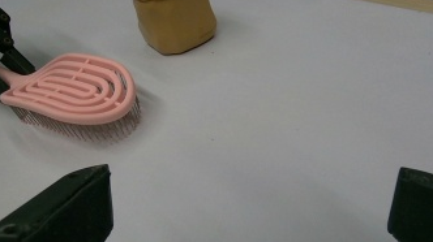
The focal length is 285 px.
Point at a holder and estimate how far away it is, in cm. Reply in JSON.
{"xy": [174, 18], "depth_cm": 27.7}
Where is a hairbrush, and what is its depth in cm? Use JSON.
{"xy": [76, 83], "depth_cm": 23.6}
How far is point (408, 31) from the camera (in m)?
0.286
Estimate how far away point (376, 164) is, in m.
0.184
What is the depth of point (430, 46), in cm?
26.4
